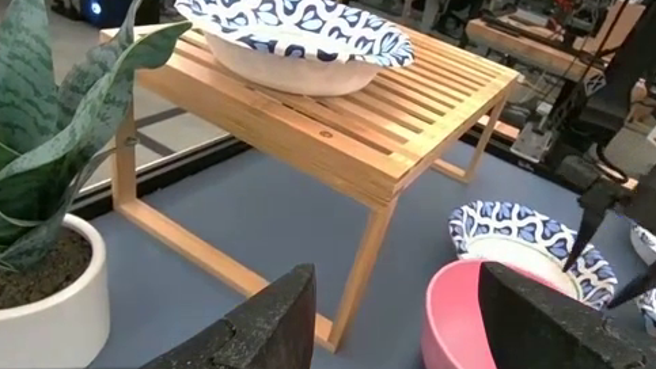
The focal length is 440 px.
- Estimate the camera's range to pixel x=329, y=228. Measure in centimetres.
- 47.2 centimetres, roughly.
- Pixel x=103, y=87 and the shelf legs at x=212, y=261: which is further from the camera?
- the shelf legs at x=212, y=261
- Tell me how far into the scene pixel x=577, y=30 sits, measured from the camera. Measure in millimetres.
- Looks like 1691 millimetres.
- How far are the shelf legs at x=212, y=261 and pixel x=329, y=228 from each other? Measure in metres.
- It comes to 0.135 metres.
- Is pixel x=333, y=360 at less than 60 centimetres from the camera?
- yes
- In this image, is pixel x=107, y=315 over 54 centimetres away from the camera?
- no
